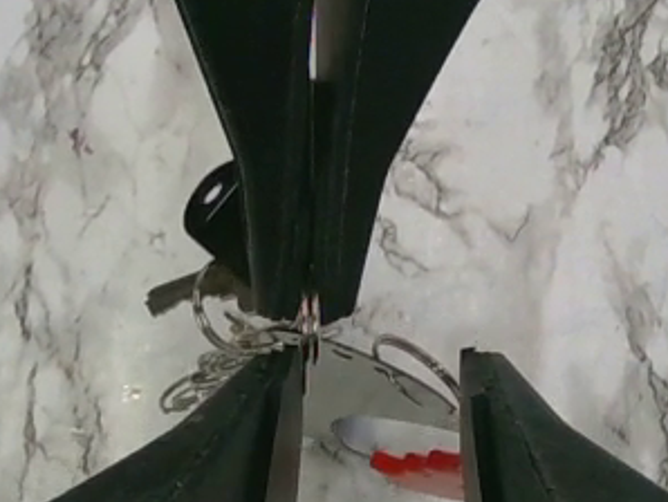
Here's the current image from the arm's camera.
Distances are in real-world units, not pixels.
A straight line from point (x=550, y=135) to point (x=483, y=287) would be 7.4 cm long.
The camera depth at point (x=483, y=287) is 33.0 cm.
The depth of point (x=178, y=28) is 38.7 cm.
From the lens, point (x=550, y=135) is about 35.6 cm away.
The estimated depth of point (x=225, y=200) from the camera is 19.4 cm.
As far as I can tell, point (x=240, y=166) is 13.3 cm from the camera.
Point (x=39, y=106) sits 37.4 cm from the camera.
